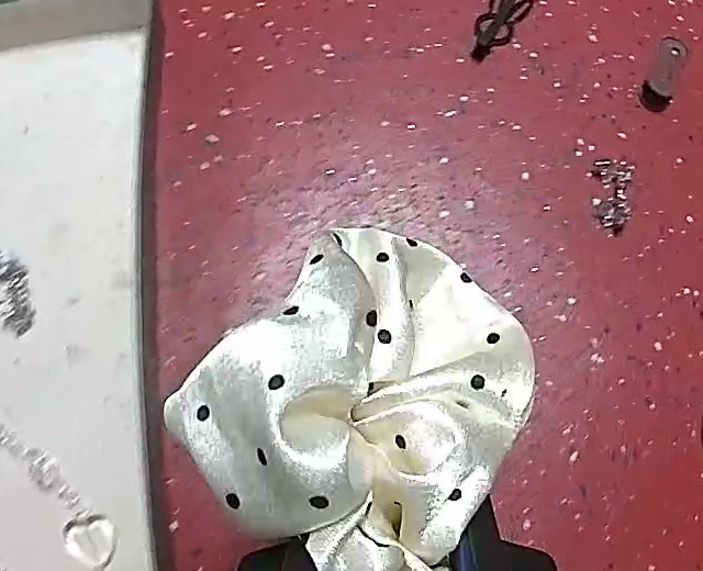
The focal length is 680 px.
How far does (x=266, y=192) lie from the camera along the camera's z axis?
27.1 centimetres

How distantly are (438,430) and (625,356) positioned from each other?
177 mm

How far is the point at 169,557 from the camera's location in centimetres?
21.9

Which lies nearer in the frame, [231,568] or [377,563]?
[377,563]

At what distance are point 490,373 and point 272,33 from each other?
0.24m

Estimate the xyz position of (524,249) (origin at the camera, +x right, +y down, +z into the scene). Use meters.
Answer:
(0.070, -0.015, 0.270)

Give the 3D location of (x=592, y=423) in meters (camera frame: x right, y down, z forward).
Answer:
(0.093, 0.053, 0.246)

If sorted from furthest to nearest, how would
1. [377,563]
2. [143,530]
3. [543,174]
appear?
[543,174], [143,530], [377,563]

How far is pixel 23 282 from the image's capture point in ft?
0.81

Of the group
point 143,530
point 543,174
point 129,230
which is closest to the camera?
point 143,530

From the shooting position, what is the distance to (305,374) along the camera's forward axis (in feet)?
0.35

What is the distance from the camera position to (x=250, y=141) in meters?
0.28

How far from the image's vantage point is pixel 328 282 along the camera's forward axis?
0.12 metres

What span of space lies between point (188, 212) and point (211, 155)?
0.091ft

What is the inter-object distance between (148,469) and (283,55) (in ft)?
0.63

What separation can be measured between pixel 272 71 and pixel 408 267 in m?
0.20

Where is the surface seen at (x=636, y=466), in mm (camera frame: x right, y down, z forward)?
(110, 70, 241)

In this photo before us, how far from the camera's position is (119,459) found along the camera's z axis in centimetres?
22.8

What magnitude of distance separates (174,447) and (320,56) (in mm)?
181

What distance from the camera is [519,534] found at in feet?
0.75

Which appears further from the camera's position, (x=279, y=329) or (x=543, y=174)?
(x=543, y=174)

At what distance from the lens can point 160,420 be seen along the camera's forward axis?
0.770 ft

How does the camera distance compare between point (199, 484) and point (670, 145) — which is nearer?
point (199, 484)
